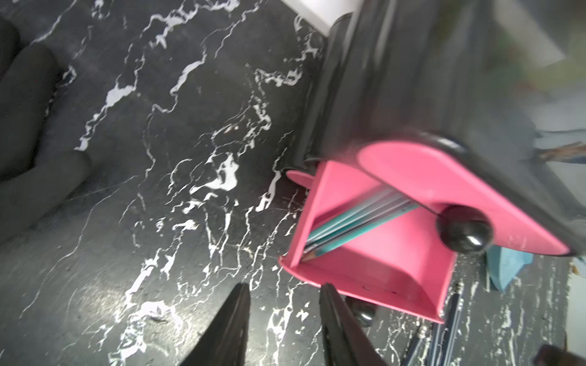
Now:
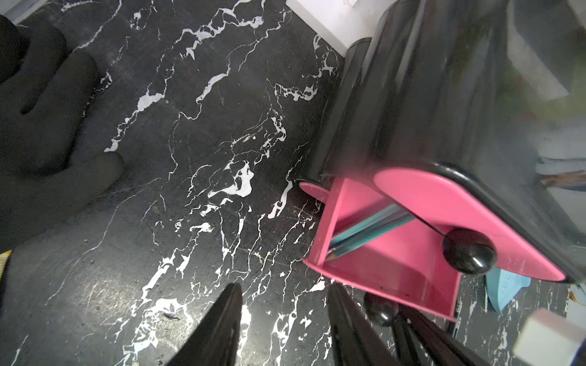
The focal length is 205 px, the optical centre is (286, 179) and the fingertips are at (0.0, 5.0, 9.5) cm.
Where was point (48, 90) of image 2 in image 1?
[3, 87]
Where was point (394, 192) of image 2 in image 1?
[380, 170]
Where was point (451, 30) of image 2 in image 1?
out of view
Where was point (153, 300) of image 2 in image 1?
[138, 304]
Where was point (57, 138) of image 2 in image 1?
[17, 140]
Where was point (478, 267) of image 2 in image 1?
[474, 245]
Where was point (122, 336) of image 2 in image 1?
[107, 344]
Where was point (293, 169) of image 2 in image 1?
[280, 158]
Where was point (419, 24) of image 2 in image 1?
out of view
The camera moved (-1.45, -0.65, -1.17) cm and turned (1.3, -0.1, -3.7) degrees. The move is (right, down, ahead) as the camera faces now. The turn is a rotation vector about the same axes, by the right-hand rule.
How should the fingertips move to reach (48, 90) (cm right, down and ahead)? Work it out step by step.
In image 1: (3, 87)
Lens distortion: small
Corrected for the turn = (3, 87) rotated by (-1.3, 0.1, 3.7) degrees = (13, 75)
Parallax in x = 13 − 48 = -35 px
Pixels from centre = 13 − 286 = -273 px
Depth = (focal length × move right − pixels from centre × move ahead) / parallax = (205 × (-1.45) − (-273) × (-1.17)) / (-35) = (-297.25 − 319.41) / (-35) = -616.66 / (-35) = 17.6 cm
Right of the camera ≈ -20.5 cm
Down from the camera ≈ -7.1 cm
From the fingertips = (right, down, depth) − fingertips = (-20.5, -7.1, 17.6) − (0.0, 5.0, 9.5) = (-20.5, -12.1, 8.1) cm
Would closing now pinch that exact spot? no
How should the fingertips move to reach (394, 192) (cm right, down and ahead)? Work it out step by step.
In image 1: (380, 170)
Lens distortion: small
Corrected for the turn = (380, 170) rotated by (-1.3, 0.1, 3.7) degrees = (381, 181)
Parallax in x = 381 − 394 = -13 px
Pixels from centre = 381 − 286 = 95 px
Depth = (focal length × move right − pixels from centre × move ahead) / parallax = (205 × (-1.45) − 95 × (-1.17)) / (-13) = (-297.25 − (-111.15)) / (-13) = -186.1 / (-13) = 14.3 cm
Right of the camera = (x − centre x) × depth / focal length = (394 − 286) × 14.3 / 205 = 7.5 cm
Down from the camera = (y − centre y) × depth / focal length = (192 − 179) × 14.3 / 205 = 0.9 cm
From the fingertips = (right, down, depth) − fingertips = (7.5, 0.9, 14.3) − (0.0, 5.0, 9.5) = (7.5, -4.1, 4.8) cm
Would closing now pinch that exact spot? no
